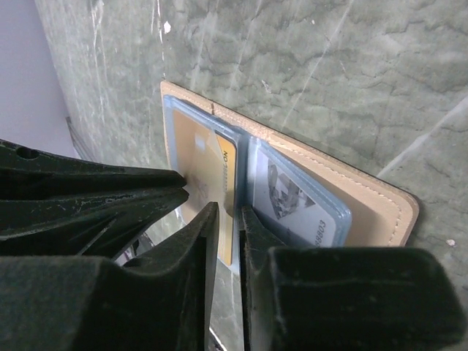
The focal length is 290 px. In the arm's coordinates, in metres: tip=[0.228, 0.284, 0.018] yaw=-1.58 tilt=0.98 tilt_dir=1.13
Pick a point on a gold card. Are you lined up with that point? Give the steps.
Gold card: at (205, 159)
Spot straight below the gripper: (233, 205)
Error right in the image ~ -0.019 m
Error up in the image ~ 0.021 m
Image right, in the arm's axes = (cos(yaw), sin(yaw)) = (cos(-1.58), sin(-1.58)) = (-0.009, -1.000)
Image up, in the arm's axes = (-sin(yaw), cos(yaw)) = (1.000, -0.009)
Move = error right * image right + error up * image up = -0.019 * (-0.009, -1.000) + 0.021 * (1.000, -0.009) = (0.021, 0.019) m
New position = tip + move = (0.228, 0.284) + (0.021, 0.019) = (0.249, 0.303) m
Distance to move = sqrt(0.021**2 + 0.019**2) = 0.028 m
Lined up (within 0.02 m)? 0.028 >= 0.02, so no
